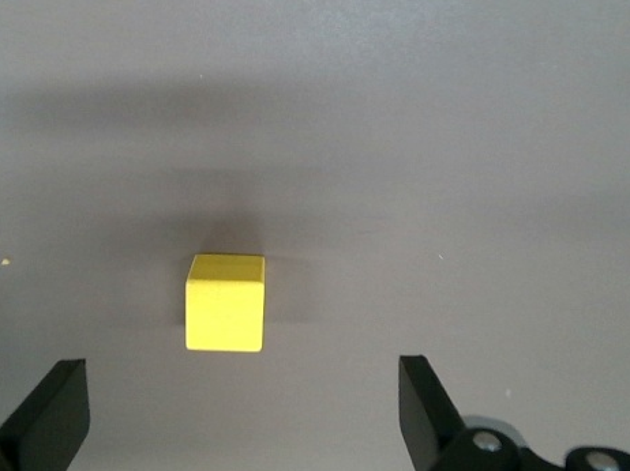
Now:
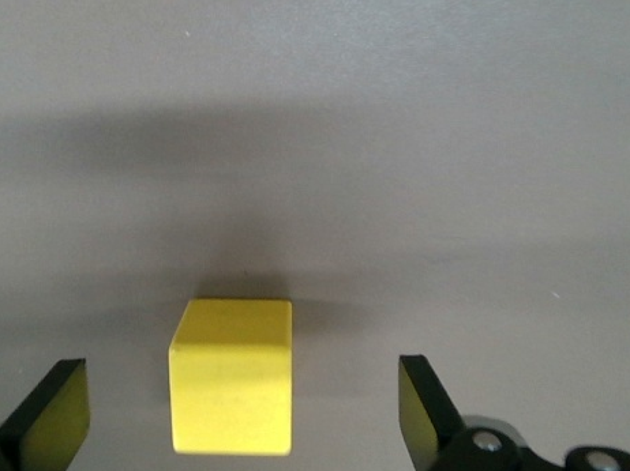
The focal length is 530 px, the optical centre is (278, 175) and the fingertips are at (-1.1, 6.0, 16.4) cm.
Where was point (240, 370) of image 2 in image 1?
[231, 297]
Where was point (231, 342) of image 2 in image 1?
[226, 278]
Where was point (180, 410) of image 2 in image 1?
[191, 320]
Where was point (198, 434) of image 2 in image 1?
[202, 337]
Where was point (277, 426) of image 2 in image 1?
[253, 333]
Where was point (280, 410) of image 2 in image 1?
[255, 323]
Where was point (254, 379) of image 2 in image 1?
[239, 302]
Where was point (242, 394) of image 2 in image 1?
[231, 312]
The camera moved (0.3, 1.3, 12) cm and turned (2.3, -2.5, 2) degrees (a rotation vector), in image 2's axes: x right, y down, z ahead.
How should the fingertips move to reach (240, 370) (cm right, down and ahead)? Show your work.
Match in image 1: (231, 297)
Lens distortion: small
Corrected for the turn = (231, 297) rotated by (-2.3, 2.5, -2) degrees = (259, 320)
Parallax in y = 320 - 370 = -50 px
Pixels from centre = 320 - 175 = 145 px
Depth = (focal length * move down - pixels from centre * move ahead) / parallax = (530 * 1.3 - 145 * 12) / (-50) = (689 - 1740) / (-50) = -1051 / (-50) = 21.0 cm
Right of the camera = (x - centre x) * depth / focal length = (240 - 278) * 21.0 / 530 = -1.5 cm
Down from the camera = (y - centre y) * depth / focal length = (370 - 175) * 21.0 / 530 = 7.7 cm
Offset = (right, down, depth) - fingertips = (-1.5, 7.7, 21.0) - (-1.1, 6.0, 16.4) = (-0.4, 1.7, 4.6) cm
Between the fingers? no
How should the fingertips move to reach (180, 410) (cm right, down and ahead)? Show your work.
Match in image 1: (191, 320)
Lens distortion: small
Corrected for the turn = (191, 320) rotated by (-2.3, 2.5, -2) degrees = (219, 345)
Parallax in y = 345 - 410 = -65 px
Pixels from centre = 345 - 175 = 170 px
Depth = (focal length * move down - pixels from centre * move ahead) / parallax = (530 * 1.3 - 170 * 12) / (-65) = (689 - 2040) / (-65) = -1351 / (-65) = 20.8 cm
Right of the camera = (x - centre x) * depth / focal length = (180 - 278) * 20.8 / 530 = -3.8 cm
Down from the camera = (y - centre y) * depth / focal length = (410 - 175) * 20.8 / 530 = 9.2 cm
Offset = (right, down, depth) - fingertips = (-3.8, 9.2, 20.8) - (-1.1, 6.0, 16.4) = (-2.7, 3.2, 4.4) cm
Between the fingers? no
